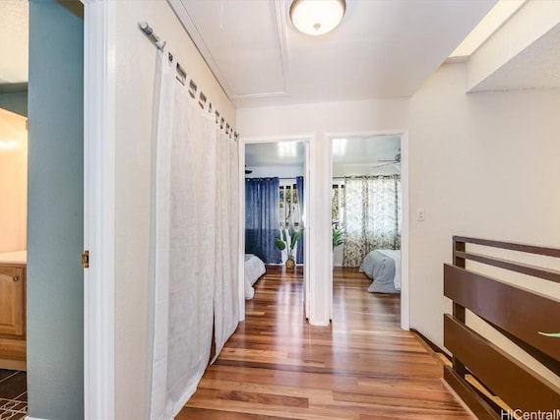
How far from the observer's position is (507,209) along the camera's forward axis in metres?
2.46

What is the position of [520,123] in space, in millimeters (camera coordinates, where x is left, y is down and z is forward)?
(-2258, -821, 2448)

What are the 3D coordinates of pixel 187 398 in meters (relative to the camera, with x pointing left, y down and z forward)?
(0.59, 1.19, 1.50)

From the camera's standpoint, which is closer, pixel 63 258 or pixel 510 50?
pixel 63 258

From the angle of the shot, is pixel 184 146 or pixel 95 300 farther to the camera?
pixel 184 146

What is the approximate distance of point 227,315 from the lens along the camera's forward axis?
7.20ft

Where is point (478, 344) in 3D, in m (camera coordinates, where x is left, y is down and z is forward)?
(-1.20, 0.82, 1.56)

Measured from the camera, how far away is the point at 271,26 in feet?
5.17

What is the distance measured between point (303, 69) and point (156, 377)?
92.3 inches

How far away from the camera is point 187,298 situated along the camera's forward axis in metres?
1.45

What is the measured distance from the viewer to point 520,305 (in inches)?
50.4

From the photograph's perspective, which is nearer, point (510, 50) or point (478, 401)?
point (478, 401)

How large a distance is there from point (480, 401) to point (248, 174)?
17.3 feet

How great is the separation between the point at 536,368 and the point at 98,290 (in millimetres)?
3502

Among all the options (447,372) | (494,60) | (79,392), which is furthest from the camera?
(494,60)

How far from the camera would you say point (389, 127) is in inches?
104

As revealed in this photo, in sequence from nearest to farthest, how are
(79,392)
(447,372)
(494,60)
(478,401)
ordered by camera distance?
1. (79,392)
2. (478,401)
3. (447,372)
4. (494,60)

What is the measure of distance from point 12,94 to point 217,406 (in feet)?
10.9

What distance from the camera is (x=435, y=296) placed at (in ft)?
8.32

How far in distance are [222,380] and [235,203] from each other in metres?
1.56

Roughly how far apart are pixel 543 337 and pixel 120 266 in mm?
1881

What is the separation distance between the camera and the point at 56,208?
1.20 metres

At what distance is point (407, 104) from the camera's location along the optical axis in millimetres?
2618
